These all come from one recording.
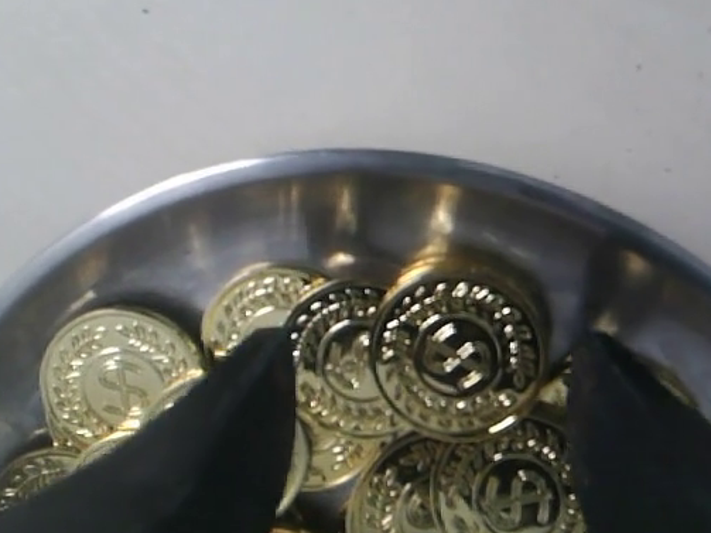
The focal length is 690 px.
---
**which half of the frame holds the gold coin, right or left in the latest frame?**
left

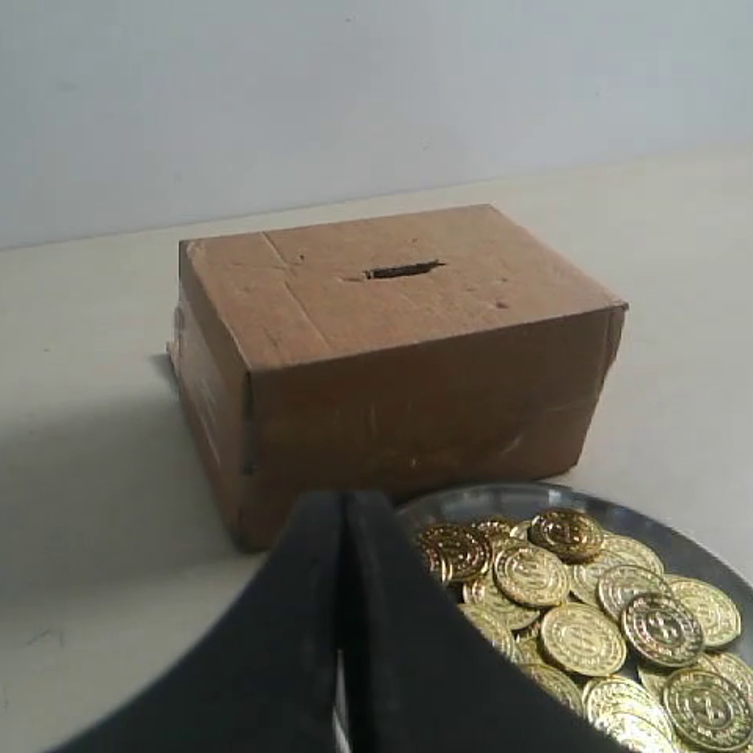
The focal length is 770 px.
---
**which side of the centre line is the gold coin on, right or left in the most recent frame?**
right

